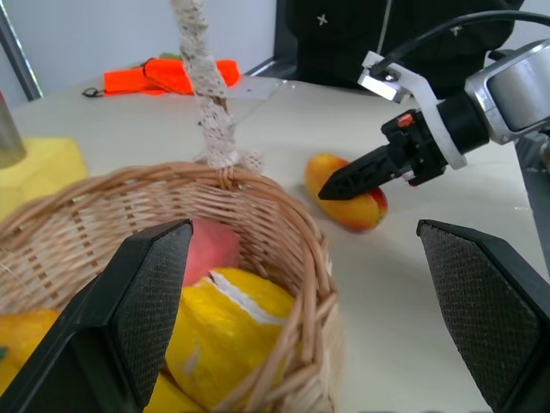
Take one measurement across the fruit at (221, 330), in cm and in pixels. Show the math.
Physical size ≈ 7.4 cm
Edges: (190, 396), (250, 273)
Size in pixels = sqrt((250 - 190)^2 + (396 - 273)^2) = 137 px
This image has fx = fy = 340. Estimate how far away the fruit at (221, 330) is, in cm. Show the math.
Depth = focal length * physical size / size in pixels = 340 * 7.4 / 137 = 18.4 cm
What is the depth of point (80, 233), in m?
0.238
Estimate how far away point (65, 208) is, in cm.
22.6
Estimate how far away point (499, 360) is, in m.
0.067
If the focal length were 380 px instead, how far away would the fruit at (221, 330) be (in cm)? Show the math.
Depth = focal length * physical size / size in pixels = 380 * 7.4 / 137 = 20.5 cm
